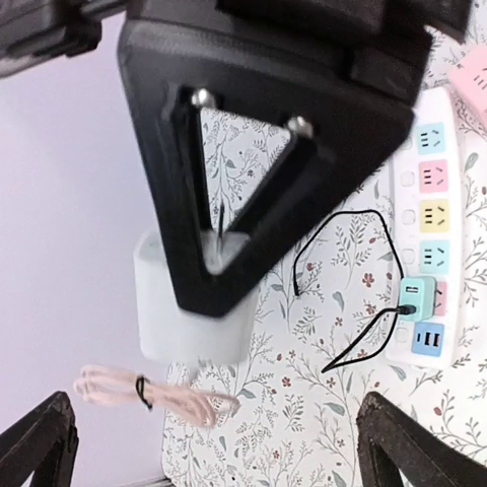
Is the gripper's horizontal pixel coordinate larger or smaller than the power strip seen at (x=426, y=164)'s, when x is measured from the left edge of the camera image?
smaller

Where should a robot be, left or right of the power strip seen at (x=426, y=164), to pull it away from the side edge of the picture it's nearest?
left

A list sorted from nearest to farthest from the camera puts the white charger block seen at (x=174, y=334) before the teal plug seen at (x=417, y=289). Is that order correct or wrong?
correct

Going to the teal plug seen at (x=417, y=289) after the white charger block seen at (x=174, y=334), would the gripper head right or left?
right

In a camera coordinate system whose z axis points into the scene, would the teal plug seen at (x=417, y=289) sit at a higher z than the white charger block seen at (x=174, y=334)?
yes

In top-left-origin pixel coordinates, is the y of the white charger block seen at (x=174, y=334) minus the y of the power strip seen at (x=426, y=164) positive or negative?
positive

